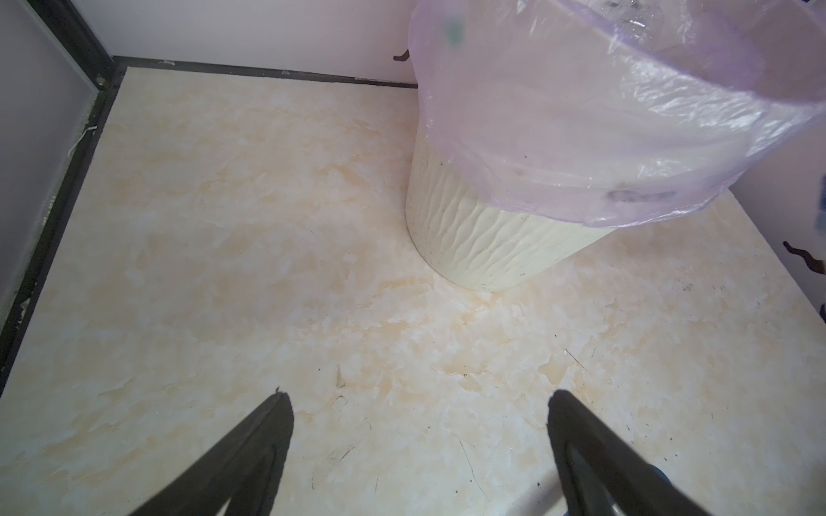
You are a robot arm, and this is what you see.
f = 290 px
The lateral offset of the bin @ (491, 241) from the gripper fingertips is 0.073 meters to the right.
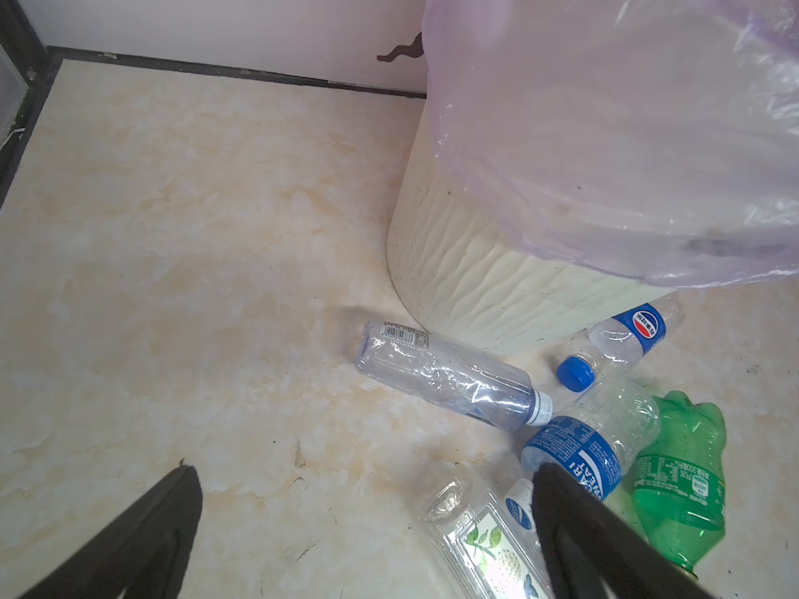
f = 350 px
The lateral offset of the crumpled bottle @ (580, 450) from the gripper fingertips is 0.180 meters to the right.
